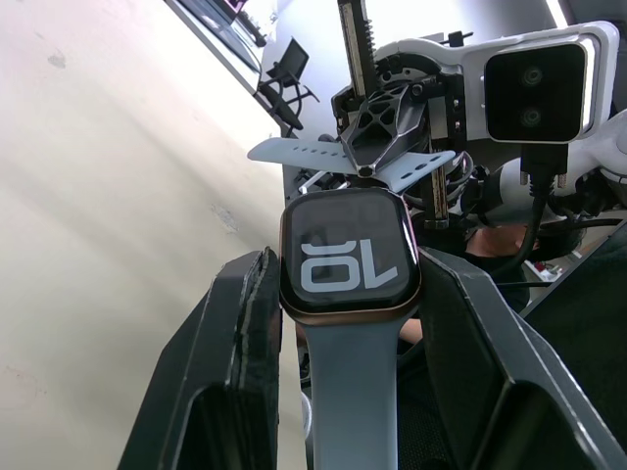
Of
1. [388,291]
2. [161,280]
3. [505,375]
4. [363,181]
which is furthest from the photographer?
[161,280]

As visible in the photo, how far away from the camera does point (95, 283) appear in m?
0.184

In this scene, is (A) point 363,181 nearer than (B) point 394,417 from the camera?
No

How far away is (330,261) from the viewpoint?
9.8 centimetres

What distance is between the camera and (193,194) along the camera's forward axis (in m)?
0.318

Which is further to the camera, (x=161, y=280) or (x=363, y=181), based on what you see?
(x=161, y=280)

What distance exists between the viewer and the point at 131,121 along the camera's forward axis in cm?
30.4

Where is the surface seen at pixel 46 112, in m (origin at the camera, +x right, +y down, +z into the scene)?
(-0.158, -0.074, 0.231)

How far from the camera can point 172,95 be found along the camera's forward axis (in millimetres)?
409

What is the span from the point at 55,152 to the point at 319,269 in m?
0.194

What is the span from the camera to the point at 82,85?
0.917ft

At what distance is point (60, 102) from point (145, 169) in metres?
0.065

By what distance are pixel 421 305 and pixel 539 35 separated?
0.149 meters

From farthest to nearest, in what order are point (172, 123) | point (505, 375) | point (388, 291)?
point (172, 123) → point (388, 291) → point (505, 375)

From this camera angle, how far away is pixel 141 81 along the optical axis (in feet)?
1.202

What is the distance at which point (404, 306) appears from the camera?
8.9 centimetres

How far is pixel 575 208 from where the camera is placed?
0.305 metres

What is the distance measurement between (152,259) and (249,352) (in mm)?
180

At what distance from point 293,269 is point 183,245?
18.0 centimetres

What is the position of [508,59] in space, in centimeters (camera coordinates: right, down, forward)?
(8.5, -7.6, 16.5)

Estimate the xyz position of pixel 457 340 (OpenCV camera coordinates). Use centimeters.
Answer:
(2.7, 1.9, 7.2)

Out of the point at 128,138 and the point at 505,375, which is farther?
the point at 128,138

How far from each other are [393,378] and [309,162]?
3.61 inches
